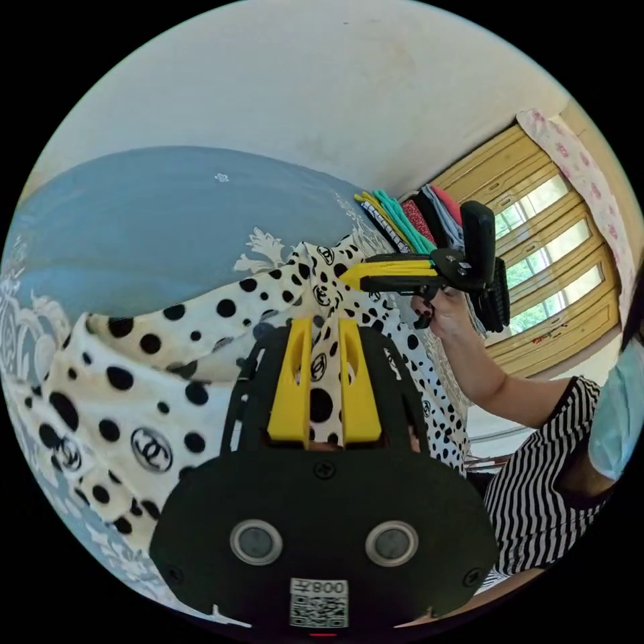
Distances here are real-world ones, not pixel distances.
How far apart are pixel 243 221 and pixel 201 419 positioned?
299 millimetres

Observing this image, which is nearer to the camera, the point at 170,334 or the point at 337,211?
the point at 170,334

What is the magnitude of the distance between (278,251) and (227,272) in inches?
4.22

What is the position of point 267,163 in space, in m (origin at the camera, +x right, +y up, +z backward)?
(-0.166, 0.468, -0.398)

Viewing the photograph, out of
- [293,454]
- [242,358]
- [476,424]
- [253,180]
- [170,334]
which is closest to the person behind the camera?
[293,454]

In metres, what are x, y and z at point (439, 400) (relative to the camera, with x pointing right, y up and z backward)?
(0.324, -0.209, -0.455)

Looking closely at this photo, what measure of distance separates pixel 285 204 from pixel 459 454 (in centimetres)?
81.5

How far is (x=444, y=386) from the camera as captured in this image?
0.526 m

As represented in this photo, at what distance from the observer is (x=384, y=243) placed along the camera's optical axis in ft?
2.251

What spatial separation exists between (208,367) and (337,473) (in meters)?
0.177

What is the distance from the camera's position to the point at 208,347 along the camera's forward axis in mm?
176

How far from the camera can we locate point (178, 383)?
13.7 cm

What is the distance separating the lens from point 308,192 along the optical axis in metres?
0.467

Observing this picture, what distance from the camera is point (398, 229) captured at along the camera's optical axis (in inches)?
26.60

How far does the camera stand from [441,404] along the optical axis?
457 millimetres

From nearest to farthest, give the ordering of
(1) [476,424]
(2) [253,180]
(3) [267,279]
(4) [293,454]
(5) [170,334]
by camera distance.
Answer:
1. (4) [293,454]
2. (5) [170,334]
3. (3) [267,279]
4. (2) [253,180]
5. (1) [476,424]

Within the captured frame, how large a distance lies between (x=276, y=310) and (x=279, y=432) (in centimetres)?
20.0

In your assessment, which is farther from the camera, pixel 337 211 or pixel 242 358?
pixel 337 211

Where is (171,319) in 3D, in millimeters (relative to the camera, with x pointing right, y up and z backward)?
(-157, 8, -153)

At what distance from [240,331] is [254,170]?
425 mm

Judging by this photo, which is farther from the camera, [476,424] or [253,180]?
[476,424]

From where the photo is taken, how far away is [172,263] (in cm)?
17.7

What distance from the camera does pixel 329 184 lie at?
615 millimetres
